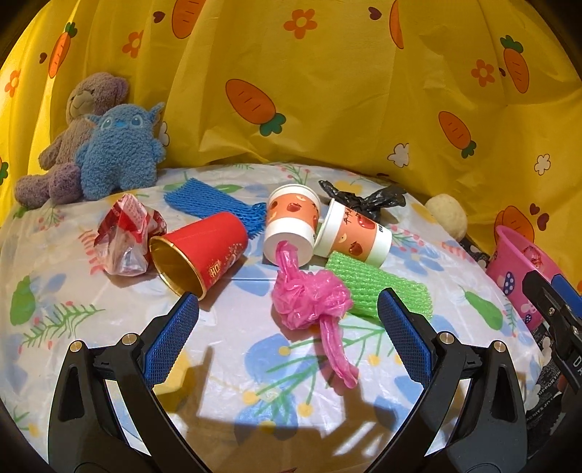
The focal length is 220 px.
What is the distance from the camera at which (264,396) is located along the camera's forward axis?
4.93 inches

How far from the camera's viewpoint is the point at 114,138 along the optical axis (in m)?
0.290

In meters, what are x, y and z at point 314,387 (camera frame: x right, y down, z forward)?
(0.020, 0.116, 0.135)

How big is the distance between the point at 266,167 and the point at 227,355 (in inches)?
15.47

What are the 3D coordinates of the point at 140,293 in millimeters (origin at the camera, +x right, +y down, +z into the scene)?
(-146, 61, 178)

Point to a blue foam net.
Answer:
(204,200)

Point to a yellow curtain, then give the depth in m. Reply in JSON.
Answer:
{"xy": [327, 109], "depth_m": 0.406}

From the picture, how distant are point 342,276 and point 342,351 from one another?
0.250 ft

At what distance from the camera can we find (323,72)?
362 millimetres

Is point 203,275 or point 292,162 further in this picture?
point 292,162

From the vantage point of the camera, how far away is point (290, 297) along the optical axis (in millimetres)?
157

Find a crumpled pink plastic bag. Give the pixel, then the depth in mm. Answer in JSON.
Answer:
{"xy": [309, 298], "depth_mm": 153}

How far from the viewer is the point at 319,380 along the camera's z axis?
141 millimetres

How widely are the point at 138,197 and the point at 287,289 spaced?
1.046 feet

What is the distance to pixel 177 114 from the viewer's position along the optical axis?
35.2cm

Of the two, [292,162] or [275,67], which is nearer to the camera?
[275,67]

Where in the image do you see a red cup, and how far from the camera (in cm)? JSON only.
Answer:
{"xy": [200, 251], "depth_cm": 17.0}

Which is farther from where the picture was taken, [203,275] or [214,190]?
[214,190]

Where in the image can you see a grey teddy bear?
(72, 120)

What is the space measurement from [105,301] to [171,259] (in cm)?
8.9

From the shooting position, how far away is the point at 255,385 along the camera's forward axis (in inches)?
5.17

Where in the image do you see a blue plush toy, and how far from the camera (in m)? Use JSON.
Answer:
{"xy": [120, 153], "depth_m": 0.302}

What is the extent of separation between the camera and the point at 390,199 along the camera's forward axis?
328 millimetres
